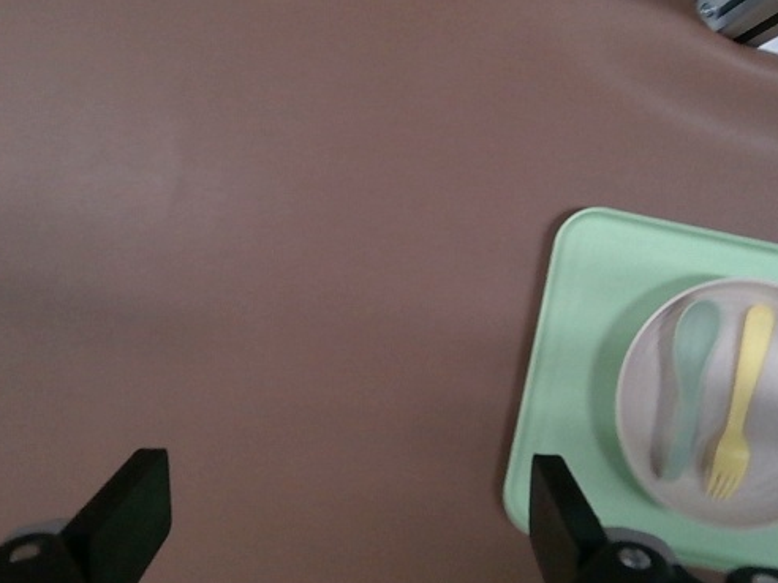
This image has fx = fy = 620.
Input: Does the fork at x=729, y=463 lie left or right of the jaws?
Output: right
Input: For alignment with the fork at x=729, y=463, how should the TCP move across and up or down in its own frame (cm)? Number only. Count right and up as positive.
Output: 27.1, -12.3
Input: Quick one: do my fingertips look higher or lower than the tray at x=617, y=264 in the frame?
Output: Lower
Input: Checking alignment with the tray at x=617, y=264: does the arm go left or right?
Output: right
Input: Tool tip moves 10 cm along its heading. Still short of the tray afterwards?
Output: Yep
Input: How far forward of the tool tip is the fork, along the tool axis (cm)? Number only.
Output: 29.2
